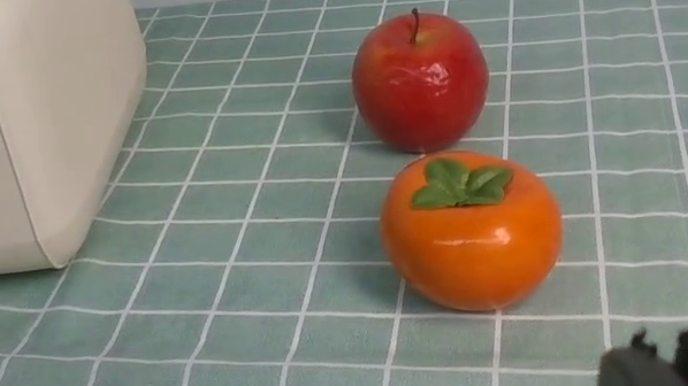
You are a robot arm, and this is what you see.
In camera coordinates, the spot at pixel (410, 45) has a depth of 59.8 cm.
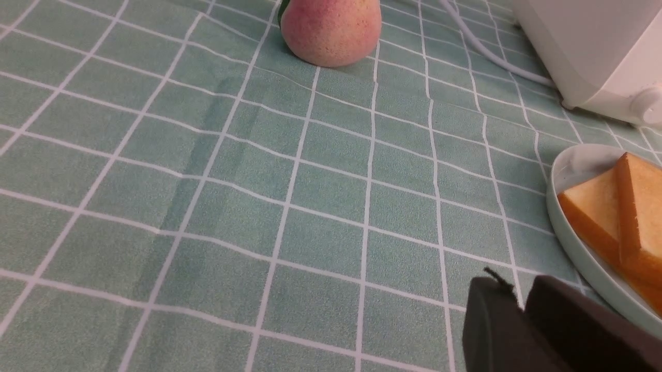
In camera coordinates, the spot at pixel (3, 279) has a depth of 17.0 cm.
